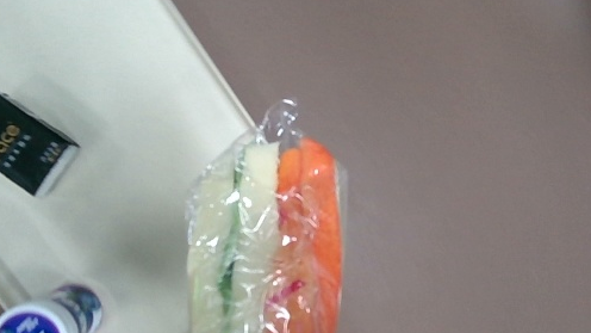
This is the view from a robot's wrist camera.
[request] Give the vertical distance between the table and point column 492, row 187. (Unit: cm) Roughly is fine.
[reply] 0 cm
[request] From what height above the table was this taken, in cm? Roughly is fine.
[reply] 42 cm
